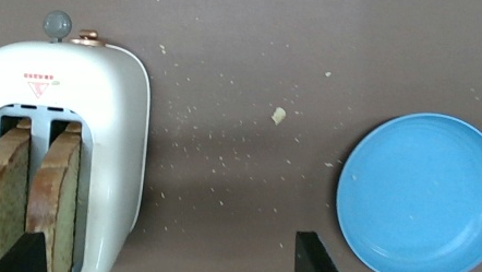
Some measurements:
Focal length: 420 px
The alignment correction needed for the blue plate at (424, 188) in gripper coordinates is 0.277m right and 0.093m down.
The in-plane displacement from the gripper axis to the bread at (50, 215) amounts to 0.085m left and 0.033m down.
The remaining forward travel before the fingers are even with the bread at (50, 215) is 0.103m.
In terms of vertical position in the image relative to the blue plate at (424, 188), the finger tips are further down.
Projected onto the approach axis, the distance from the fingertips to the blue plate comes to 0.326m.
